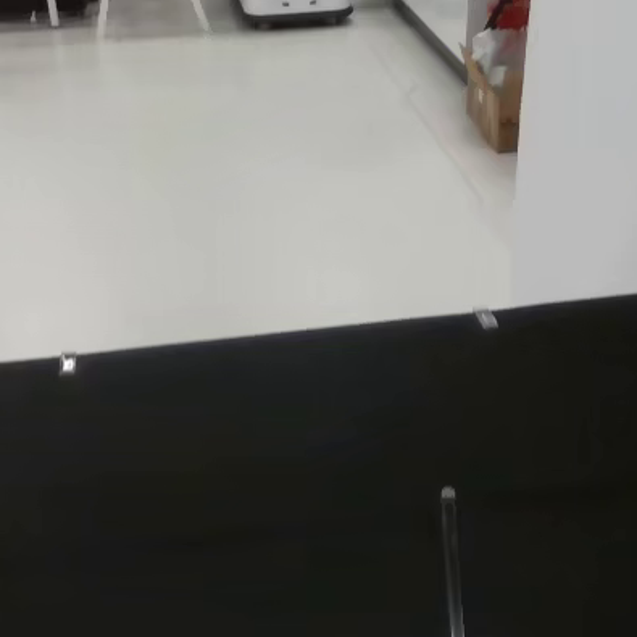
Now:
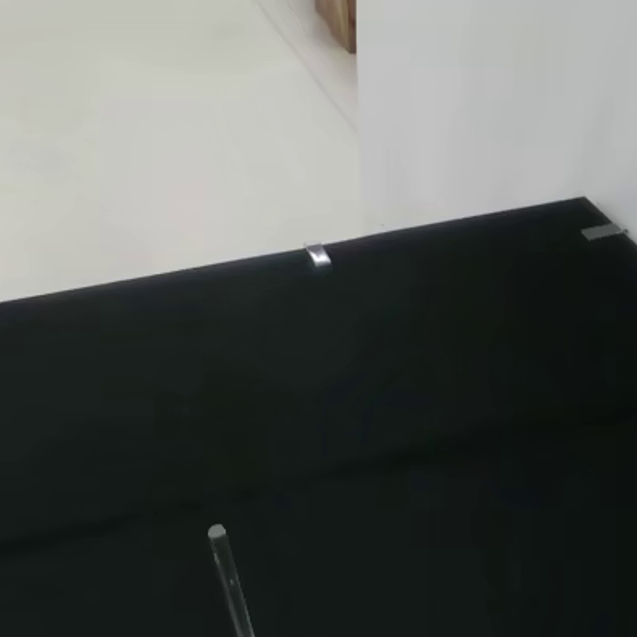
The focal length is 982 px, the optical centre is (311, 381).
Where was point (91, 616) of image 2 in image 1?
[292, 598]
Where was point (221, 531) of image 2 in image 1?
[451, 493]
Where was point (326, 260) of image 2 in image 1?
[494, 324]
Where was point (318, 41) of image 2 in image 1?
[467, 140]
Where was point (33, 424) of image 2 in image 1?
[239, 441]
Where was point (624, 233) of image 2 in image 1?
out of view
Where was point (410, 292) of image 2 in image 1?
[571, 356]
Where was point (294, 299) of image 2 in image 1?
[464, 354]
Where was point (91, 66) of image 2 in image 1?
[254, 155]
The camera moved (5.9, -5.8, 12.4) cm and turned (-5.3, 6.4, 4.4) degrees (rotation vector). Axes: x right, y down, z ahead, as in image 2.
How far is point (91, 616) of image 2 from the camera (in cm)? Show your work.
Match in image 1: (292, 598)
Lens distortion: small
Corrected for the turn = (292, 598) rotated by (5.3, -6.4, -4.4) degrees = (196, 511)
Disparity in x = 196 - 91 = 105 px
Pixels from centre = 196 - 311 = -115 px
Depth = (focal length · move right - pixels from centre · move ahead) / disparity = (982 · 5.9 - (-115) · 12.4) / 105 = (5793.8 - (-1426)) / 105 = 7219.8 / 105 = 68.8 cm
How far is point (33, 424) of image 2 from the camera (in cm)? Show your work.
Match in image 1: (239, 441)
Lens distortion: small
Corrected for the turn = (239, 441) rotated by (5.3, -6.4, -4.4) degrees = (129, 360)
Disparity in x = 129 - 33 = 96 px
Pixels from centre = 129 - 311 = -182 px
Depth = (focal length · move right - pixels from centre · move ahead) / disparity = (982 · 5.9 - (-182) · 12.4) / 96 = (5793.8 - (-2256.8)) / 96 = 8050.6 / 96 = 83.9 cm
